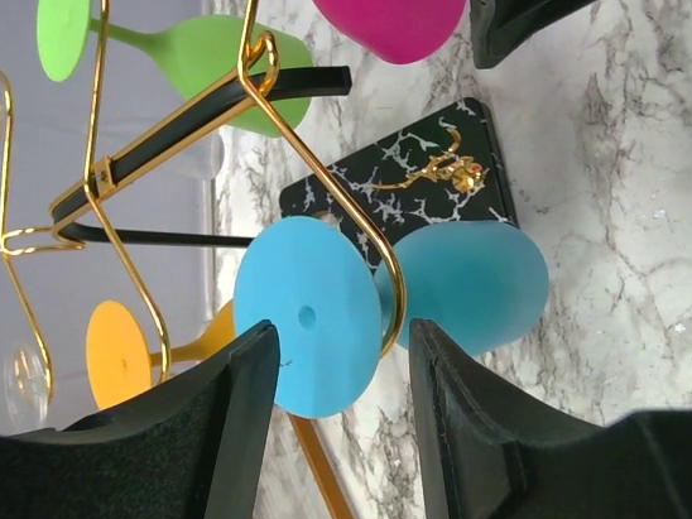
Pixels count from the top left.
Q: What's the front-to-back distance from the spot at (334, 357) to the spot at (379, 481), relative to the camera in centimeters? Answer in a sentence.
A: Seen from the camera, the spot at (379, 481) lies further off than the spot at (334, 357) by about 33.5cm.
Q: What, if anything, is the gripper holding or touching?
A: It doesn't appear to be gripping anything, though its fingers are on either side of the blue cup's round base.
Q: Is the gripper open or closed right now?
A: It is open.
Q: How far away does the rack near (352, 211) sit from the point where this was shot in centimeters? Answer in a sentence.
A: The rack near (352, 211) is at a depth of 17.3cm.
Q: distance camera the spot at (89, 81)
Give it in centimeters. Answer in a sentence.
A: The spot at (89, 81) appears at a camera distance of 62.1cm.
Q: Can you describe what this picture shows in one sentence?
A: A black gripper is at a gold and black wire rack with colorful stemmed cups hanging from it, above a white marble-patterned surface.
